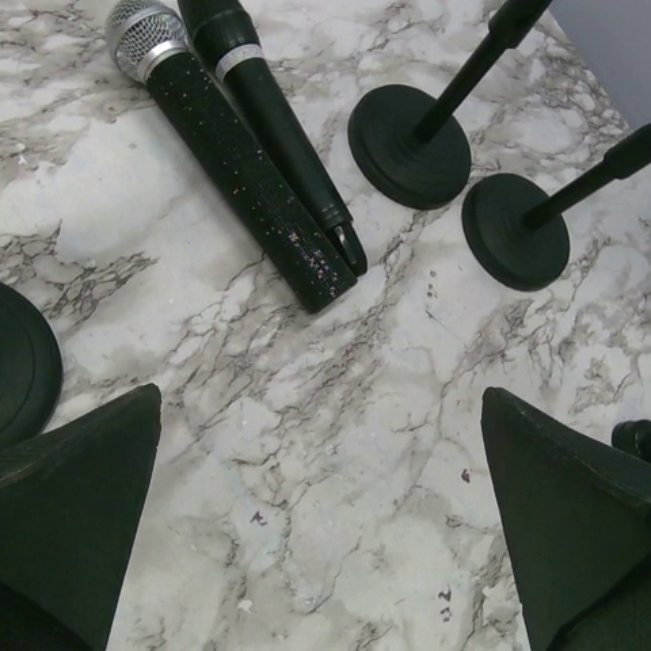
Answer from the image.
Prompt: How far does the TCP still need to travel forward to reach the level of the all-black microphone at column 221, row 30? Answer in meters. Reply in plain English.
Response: The approach-axis offset between the TCP and the all-black microphone at column 221, row 30 is 0.31 m.

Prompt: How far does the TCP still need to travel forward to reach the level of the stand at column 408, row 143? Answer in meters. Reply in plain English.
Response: The approach-axis offset between the TCP and the stand at column 408, row 143 is 0.31 m.

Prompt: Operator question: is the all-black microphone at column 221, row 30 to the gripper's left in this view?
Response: Yes.

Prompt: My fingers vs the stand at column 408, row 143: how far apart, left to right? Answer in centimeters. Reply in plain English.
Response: The side-to-side move that centers the gripper on the stand at column 408, row 143 is 6 cm to the right.

